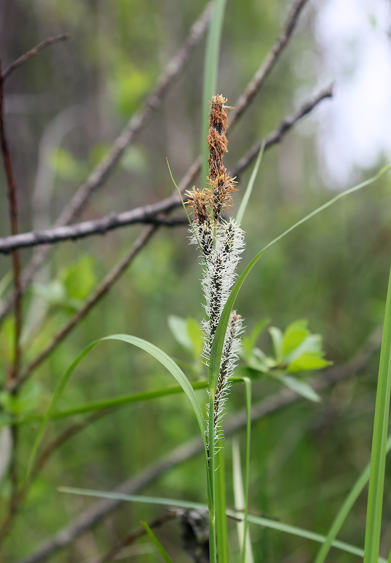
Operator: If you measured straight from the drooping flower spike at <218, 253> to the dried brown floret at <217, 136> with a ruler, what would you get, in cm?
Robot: 3.3
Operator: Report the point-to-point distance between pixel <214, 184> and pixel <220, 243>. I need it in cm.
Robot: 1.8
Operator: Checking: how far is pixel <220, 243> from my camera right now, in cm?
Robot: 13.2
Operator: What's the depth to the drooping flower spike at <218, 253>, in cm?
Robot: 13.0
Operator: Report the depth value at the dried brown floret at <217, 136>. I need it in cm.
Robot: 12.4
